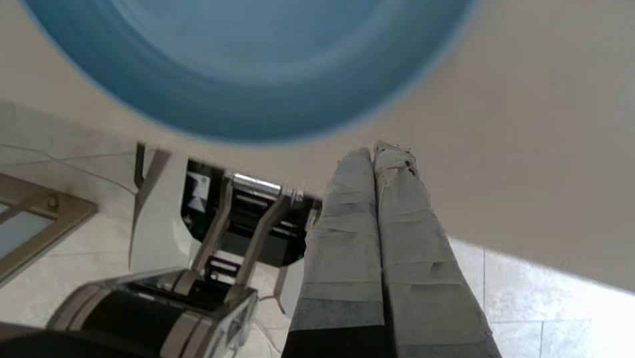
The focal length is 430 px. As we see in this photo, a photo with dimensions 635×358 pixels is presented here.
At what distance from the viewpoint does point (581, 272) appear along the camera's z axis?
8.90 inches

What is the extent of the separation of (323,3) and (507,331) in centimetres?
143.1

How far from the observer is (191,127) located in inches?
7.71

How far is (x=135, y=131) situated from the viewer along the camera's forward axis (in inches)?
9.07

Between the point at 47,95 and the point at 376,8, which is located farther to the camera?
the point at 47,95

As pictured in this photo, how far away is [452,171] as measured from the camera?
214mm

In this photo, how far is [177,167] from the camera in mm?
1010

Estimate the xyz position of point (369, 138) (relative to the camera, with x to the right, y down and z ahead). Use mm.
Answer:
(26, -20, 211)

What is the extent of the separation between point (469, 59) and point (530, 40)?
0.026 meters

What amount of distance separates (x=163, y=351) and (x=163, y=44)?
0.373 metres

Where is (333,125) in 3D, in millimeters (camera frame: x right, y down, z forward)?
(7, -23, 183)

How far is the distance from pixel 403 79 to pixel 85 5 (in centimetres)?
14.3

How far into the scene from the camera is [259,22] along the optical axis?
195 millimetres

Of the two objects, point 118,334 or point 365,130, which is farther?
point 118,334

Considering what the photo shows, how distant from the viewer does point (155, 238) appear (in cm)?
111.0

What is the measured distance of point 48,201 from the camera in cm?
136.8

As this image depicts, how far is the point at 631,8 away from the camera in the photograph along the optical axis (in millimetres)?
172

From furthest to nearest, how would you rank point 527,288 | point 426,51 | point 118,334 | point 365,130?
point 527,288 → point 118,334 → point 365,130 → point 426,51

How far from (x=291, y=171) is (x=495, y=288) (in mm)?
1246

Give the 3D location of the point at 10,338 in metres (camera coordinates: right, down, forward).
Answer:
(-0.290, 0.151, 0.419)

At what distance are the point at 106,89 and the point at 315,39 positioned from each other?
94 millimetres

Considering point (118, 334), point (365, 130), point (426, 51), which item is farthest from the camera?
point (118, 334)
